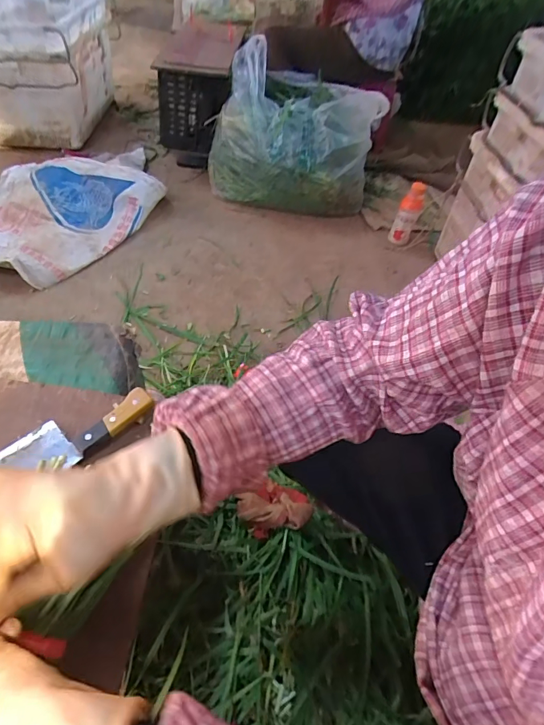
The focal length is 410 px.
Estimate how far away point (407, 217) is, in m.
1.274
